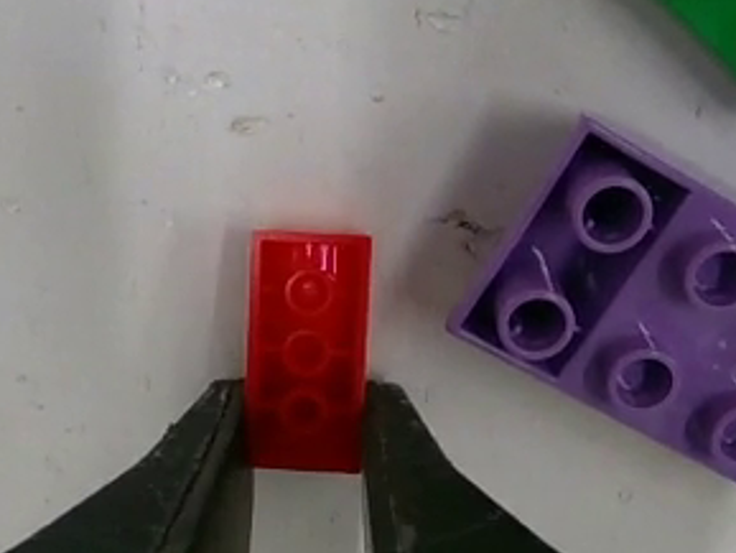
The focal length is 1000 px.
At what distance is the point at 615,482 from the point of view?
0.155 meters

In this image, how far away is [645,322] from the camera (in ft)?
0.410

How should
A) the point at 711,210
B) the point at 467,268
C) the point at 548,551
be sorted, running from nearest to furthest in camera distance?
1. the point at 548,551
2. the point at 711,210
3. the point at 467,268

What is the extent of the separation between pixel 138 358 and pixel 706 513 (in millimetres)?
92

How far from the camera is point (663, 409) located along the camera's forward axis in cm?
12.6

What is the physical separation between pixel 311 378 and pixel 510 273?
0.031 m

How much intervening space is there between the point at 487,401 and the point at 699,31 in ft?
0.197

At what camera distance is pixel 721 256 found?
12.2cm

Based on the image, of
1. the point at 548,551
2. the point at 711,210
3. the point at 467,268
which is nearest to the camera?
the point at 548,551

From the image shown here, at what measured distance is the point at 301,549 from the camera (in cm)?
13.5

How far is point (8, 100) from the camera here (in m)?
0.133

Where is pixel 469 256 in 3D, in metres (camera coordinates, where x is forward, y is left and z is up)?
(0.142, -0.014, 0.003)

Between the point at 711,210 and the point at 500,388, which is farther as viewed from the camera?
the point at 500,388

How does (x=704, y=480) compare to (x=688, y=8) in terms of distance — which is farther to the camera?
(x=704, y=480)

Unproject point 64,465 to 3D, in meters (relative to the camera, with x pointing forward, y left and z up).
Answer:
(0.154, 0.047, -0.029)

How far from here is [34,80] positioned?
0.132 m

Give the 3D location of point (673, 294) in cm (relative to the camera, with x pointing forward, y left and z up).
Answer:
(12.4, -3.8, -0.2)

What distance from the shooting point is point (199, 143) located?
5.32 inches

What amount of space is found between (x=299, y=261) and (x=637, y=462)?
0.062 meters

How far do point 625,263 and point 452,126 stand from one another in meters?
0.030

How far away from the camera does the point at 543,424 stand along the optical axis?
0.151 m

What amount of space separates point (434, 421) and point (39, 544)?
0.077 m

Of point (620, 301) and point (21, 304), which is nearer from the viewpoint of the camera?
point (620, 301)
